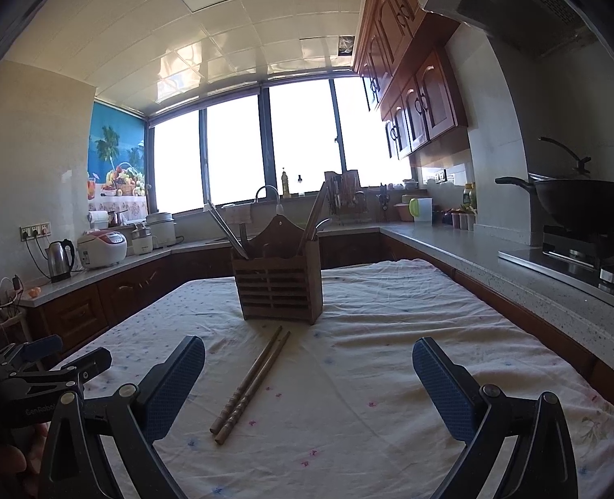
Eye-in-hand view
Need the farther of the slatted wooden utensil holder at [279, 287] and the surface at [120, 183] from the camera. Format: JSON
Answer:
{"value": "surface at [120, 183]"}
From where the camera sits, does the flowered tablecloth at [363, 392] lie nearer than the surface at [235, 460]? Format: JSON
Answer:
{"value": false}
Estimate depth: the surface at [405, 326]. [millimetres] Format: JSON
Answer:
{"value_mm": 350}
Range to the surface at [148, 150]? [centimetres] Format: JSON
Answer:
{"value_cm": 218.6}
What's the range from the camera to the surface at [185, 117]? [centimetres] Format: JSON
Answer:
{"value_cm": 217.9}
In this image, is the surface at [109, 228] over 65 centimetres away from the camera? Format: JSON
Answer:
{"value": true}
